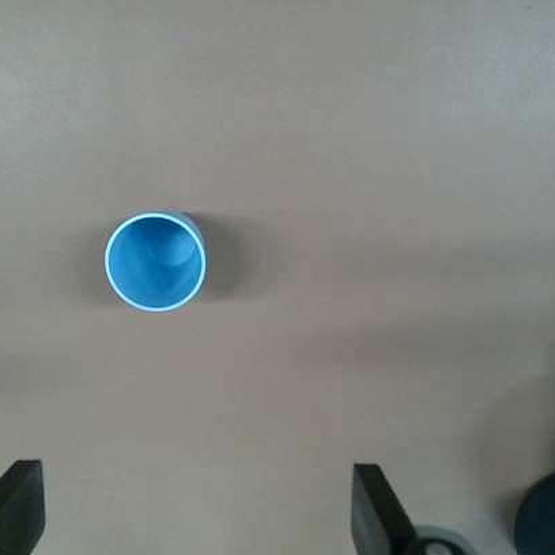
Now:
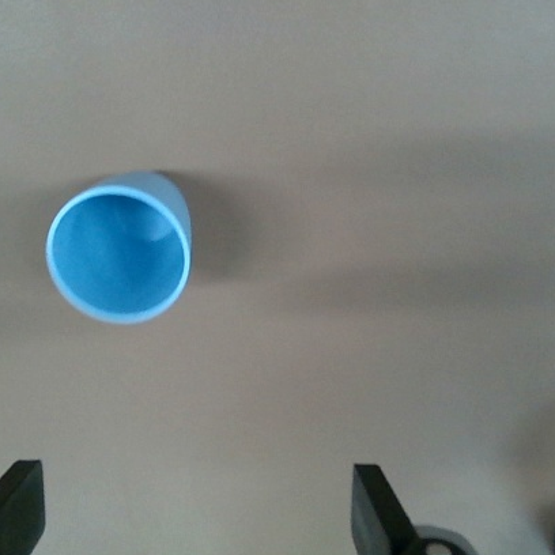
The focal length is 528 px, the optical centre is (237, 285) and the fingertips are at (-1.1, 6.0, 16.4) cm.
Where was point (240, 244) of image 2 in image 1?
[241, 268]
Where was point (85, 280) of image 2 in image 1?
[127, 283]
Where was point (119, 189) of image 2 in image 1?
[159, 215]
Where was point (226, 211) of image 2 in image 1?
[231, 243]
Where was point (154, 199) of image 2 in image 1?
[183, 223]
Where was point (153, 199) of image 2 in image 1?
[182, 223]
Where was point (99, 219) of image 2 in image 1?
[137, 246]
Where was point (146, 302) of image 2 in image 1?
[171, 299]
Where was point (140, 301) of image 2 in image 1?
[167, 299]
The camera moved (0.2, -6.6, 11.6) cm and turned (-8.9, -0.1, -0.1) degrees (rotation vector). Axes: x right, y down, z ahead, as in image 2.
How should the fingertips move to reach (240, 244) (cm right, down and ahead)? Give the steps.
Match in image 1: (241, 268)
Lens distortion: small
Without the rotation = (241, 268) rotated by (8.9, 0.1, 0.1) degrees = (242, 185)
Parallax in y = 185 - 244 = -59 px
Pixels from centre = 185 - 285 = -100 px
Depth = (focal length × move down - pixels from centre × move ahead) / parallax = (528 × (-6.6) - (-100) × 11.6) / (-59) = (-3484.8 - (-1160)) / (-59) = -2324.8 / (-59) = 39.4 cm
Right of the camera = (x - centre x) × depth / focal length = (240 - 237) × 39.4 / 528 = 0.2 cm
Down from the camera = (y - centre y) × depth / focal length = (244 - 285) × 39.4 / 528 = -3.1 cm
From the fingertips = (right, down, depth) - fingertips = (0.2, -3.1, 39.4) - (-1.1, 6.0, 16.4) = (1.3, -9.1, 23.0) cm
Would closing now pinch that exact spot? no
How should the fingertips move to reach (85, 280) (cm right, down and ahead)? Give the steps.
Match in image 1: (127, 283)
Lens distortion: small
Without the rotation = (127, 283) rotated by (8.9, 0.1, 0.1) degrees = (127, 200)
Parallax in y = 200 - 280 = -80 px
Pixels from centre = 200 - 285 = -85 px
Depth = (focal length × move down - pixels from centre × move ahead) / parallax = (528 × (-6.6) - (-85) × 11.6) / (-80) = (-3484.8 - (-986)) / (-80) = -2498.8 / (-80) = 31.2 cm
Right of the camera = (x - centre x) × depth / focal length = (85 - 237) × 31.2 / 528 = -9.0 cm
Down from the camera = (y - centre y) × depth / focal length = (280 - 285) × 31.2 / 528 = -0.3 cm
From the fingertips = (right, down, depth) - fingertips = (-9.0, -0.3, 31.2) - (-1.1, 6.0, 16.4) = (-7.9, -6.3, 14.8) cm
Would closing now pinch that exact spot? no
